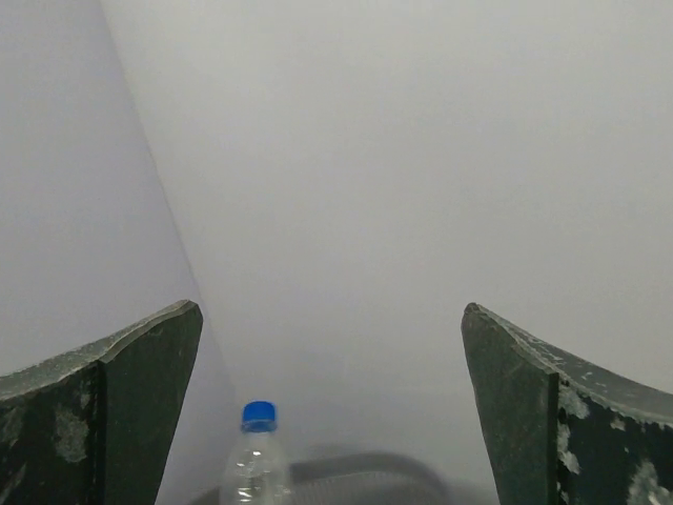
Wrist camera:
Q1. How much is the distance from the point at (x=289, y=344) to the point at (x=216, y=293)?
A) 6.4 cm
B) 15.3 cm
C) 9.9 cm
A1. C

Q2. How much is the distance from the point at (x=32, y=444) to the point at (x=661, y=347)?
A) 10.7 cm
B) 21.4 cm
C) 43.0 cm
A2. C

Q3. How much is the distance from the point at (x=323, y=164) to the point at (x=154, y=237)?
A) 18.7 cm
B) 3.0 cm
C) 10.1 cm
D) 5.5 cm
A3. A

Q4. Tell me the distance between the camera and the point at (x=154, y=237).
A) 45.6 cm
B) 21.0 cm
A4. A

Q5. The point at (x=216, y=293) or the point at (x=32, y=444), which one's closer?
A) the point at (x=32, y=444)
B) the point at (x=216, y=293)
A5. A

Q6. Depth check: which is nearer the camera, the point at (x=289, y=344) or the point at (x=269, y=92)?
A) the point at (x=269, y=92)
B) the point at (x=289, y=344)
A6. A

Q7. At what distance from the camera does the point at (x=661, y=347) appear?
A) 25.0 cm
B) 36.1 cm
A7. B

